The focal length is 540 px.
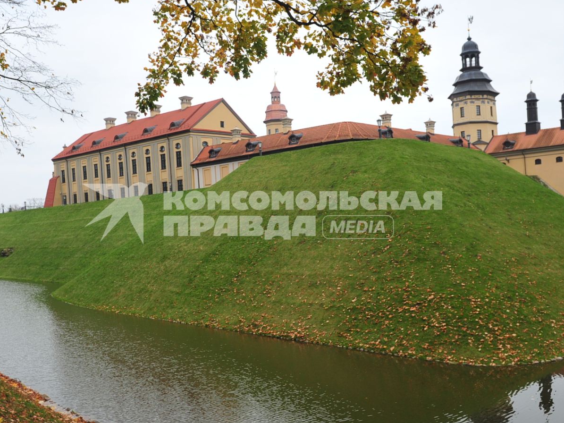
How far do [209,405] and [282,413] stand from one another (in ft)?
6.71

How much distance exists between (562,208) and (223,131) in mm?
41724

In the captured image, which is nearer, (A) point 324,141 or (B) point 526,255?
(B) point 526,255

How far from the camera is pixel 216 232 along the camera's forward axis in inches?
1284

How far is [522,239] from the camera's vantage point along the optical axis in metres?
26.5

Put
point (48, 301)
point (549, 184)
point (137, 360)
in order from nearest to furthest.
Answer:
point (137, 360) < point (48, 301) < point (549, 184)

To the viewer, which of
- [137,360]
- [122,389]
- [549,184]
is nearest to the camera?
[122,389]

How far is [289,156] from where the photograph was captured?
39732 millimetres

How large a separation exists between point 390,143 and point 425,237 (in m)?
13.1

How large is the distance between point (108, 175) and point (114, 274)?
42.9m

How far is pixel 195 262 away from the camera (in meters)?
30.0

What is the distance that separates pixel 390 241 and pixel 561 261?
806 cm

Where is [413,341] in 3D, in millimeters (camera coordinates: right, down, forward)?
(4518, 4464, 18655)

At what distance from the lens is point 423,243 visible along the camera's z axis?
24201 mm

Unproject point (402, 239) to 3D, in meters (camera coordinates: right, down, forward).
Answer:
(5.55, 1.30, 24.98)

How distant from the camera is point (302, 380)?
16.1m

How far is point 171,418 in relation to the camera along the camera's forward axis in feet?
43.6

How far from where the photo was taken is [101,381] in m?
16.5

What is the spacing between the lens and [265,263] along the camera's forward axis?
89.7 feet

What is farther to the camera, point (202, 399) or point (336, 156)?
point (336, 156)

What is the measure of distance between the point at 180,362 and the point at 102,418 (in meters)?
5.33

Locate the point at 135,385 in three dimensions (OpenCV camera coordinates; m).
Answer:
(-4.44, 5.28, 16.04)

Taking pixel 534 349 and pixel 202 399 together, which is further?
pixel 534 349
